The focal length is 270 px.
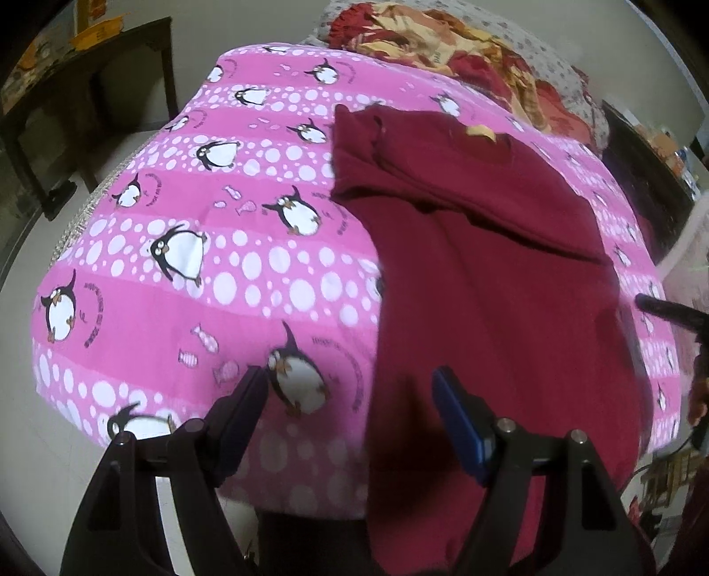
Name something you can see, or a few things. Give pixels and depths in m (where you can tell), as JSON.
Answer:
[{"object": "pink penguin-print bed sheet", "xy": [200, 266], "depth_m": 0.186}, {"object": "dark wooden table", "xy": [137, 41]}, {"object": "maroon shirt", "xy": [488, 284], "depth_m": 0.211}]

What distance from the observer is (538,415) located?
156 mm

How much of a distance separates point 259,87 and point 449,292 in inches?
15.34

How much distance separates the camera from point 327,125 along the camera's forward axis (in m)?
0.303

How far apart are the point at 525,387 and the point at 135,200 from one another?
0.381m

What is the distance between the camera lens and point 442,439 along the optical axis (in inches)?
5.62

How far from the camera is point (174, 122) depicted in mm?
262

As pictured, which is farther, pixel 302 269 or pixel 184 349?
pixel 302 269

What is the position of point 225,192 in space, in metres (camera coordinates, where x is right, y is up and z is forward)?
(-0.119, 0.099, 0.226)

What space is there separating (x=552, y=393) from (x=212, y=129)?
0.450m

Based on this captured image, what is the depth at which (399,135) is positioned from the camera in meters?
0.295

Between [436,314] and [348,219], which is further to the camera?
[348,219]

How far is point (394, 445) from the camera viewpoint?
0.145m

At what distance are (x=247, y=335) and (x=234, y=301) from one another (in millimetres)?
28

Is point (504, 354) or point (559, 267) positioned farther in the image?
point (559, 267)

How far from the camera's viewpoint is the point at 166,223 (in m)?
0.190

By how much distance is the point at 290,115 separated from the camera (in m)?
0.297

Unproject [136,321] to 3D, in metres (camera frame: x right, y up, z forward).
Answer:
(-0.146, -0.017, 0.142)
